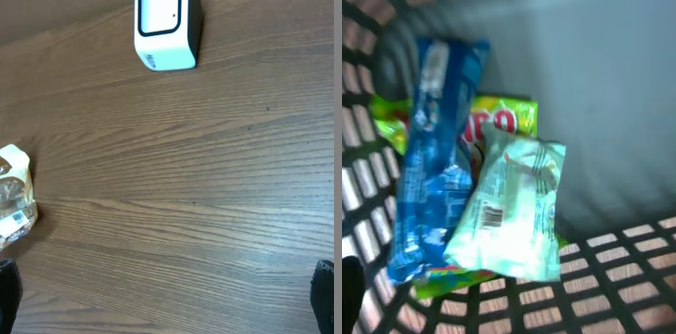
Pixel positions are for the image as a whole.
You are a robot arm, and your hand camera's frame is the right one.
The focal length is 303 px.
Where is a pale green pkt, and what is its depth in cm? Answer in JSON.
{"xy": [508, 210], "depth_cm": 20.6}
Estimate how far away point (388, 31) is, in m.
0.24
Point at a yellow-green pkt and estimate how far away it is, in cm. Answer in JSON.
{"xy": [499, 115], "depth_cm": 25.7}
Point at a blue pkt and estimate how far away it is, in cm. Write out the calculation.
Pixel: (428, 159)
Opposite edges: (422, 277), (456, 39)
Size in the image = √((456 − 422)² + (277 − 39)²) = 240 px
Actual size ≈ 17.9 cm
Distance from the camera = focal length × actual size / size in the image = 303 × 17.9 / 240 = 22.6 cm
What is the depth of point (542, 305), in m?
0.23
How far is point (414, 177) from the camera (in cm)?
20.6
